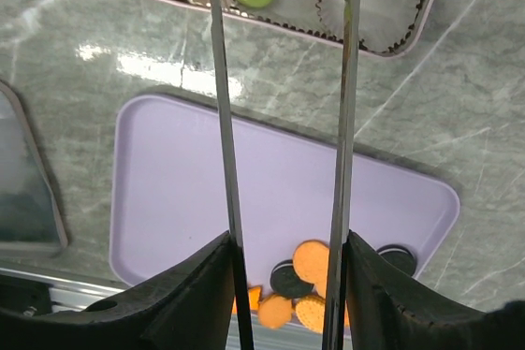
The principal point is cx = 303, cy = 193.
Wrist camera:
Question: Relative to the point where the closed fingertips meet, find the position of the orange cookie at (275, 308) along the camera axes x right, y down, z forward. Give the answer in m.
Answer: -0.024, 0.106, 0.248

